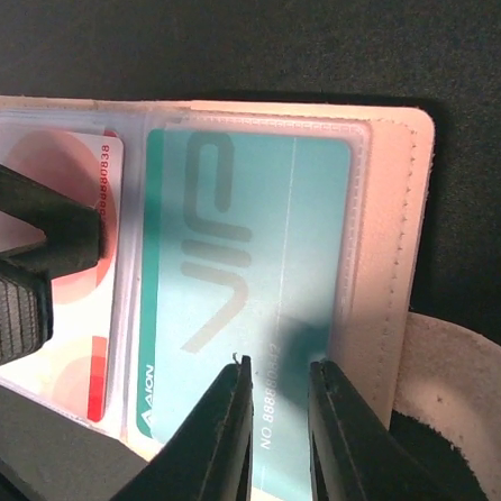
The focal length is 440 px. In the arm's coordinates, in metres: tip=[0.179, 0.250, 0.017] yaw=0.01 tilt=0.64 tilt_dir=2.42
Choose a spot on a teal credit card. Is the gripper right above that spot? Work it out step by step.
Teal credit card: at (251, 265)
Spot straight below the gripper: (292, 376)
Error right in the picture ≈ -0.010 m
Error up in the picture ≈ 0.025 m
Picture right, in the arm's axes = (cos(yaw), sin(yaw)) = (cos(0.01), sin(0.01)) = (1.000, 0.010)
Picture up, in the arm's axes = (-sin(yaw), cos(yaw)) = (-0.010, 1.000)
Move = error right × picture right + error up × picture up = -0.010 × (1.000, 0.010) + 0.025 × (-0.010, 1.000) = (-0.010, 0.025) m
New position = tip + move = (0.179, 0.250) + (-0.010, 0.025) = (0.169, 0.275) m
Distance to move = √((-0.010)² + 0.025²) = 0.027 m
Lined up (within 0.02 m)? 0.027 ≥ 0.02, so no
